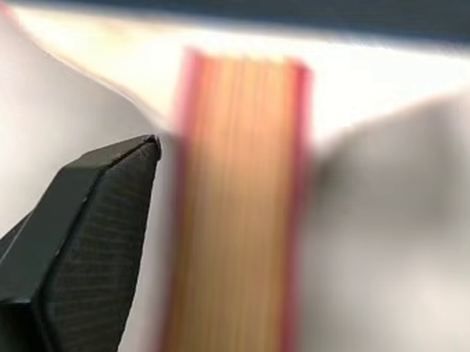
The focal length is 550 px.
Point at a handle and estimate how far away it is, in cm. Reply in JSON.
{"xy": [235, 230], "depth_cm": 9.5}
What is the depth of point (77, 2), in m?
0.116
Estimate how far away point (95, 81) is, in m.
0.121
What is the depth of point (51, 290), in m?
0.060
